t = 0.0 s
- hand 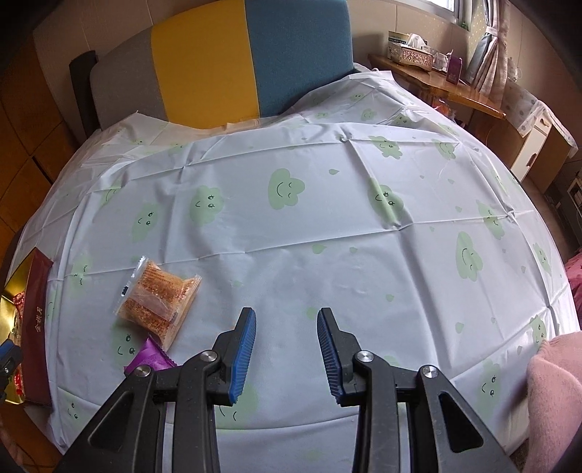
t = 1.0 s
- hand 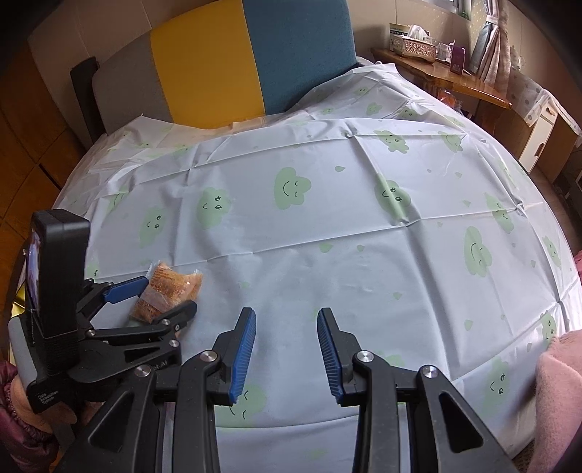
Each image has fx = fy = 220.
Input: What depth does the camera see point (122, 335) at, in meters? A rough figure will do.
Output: 0.12
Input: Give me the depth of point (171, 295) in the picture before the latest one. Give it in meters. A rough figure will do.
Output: 0.18
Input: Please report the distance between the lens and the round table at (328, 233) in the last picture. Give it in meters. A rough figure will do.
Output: 0.22
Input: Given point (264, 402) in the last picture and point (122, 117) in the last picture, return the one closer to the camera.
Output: point (264, 402) in the last picture
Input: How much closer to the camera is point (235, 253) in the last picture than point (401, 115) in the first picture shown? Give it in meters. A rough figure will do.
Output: 0.17
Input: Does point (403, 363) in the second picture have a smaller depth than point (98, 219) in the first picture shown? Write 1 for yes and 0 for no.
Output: 1
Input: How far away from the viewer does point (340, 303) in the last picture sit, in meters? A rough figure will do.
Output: 0.19
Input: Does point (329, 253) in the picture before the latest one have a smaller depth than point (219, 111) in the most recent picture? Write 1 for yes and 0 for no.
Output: 1
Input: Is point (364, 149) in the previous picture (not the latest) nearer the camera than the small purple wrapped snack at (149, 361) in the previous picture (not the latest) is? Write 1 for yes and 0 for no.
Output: 0
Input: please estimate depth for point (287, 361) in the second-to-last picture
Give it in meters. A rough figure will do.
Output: 0.17
